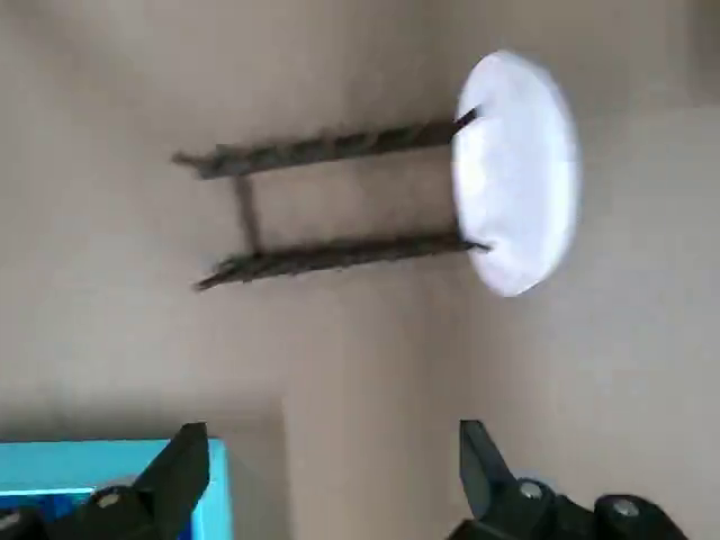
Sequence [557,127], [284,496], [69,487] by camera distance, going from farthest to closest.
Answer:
[284,496] > [69,487] > [557,127]

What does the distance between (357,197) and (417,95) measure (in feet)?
0.387

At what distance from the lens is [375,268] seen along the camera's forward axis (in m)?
0.459

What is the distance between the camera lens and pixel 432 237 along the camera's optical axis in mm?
452

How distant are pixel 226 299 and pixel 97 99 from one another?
0.787ft

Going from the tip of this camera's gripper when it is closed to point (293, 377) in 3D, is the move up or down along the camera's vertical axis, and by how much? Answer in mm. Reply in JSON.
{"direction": "down", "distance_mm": 61}

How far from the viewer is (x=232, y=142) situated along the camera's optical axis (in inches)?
17.37

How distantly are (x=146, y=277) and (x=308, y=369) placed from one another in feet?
0.653

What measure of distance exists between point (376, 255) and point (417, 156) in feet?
0.358

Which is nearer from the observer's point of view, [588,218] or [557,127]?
[557,127]

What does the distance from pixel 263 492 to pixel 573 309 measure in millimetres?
401

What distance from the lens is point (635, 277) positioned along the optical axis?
459mm

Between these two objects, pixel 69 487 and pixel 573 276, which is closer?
pixel 69 487

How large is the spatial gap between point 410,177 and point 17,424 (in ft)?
1.685

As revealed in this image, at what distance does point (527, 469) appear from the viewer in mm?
491

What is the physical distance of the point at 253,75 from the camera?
1.417ft

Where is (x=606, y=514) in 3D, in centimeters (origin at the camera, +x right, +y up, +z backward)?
(5.0, -5.0, -8.9)

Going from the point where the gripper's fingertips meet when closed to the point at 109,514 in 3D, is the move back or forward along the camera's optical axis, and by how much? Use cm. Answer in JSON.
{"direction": "back", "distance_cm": 6.4}

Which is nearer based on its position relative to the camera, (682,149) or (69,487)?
(69,487)

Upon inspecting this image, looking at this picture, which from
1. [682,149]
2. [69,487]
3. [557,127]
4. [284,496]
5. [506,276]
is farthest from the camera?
[284,496]

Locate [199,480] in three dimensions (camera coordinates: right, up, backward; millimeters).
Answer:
(-50, -65, -133)

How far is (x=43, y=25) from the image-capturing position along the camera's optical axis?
1.400 feet

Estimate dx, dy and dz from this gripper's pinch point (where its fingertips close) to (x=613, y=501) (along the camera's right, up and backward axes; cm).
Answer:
(6.2, 0.6, 6.4)

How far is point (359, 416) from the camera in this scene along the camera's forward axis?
48.3 centimetres

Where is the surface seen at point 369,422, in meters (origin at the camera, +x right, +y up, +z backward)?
(0.009, -0.167, -0.484)

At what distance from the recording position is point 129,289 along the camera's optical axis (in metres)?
0.464

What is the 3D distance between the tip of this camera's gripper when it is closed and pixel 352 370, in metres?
0.324
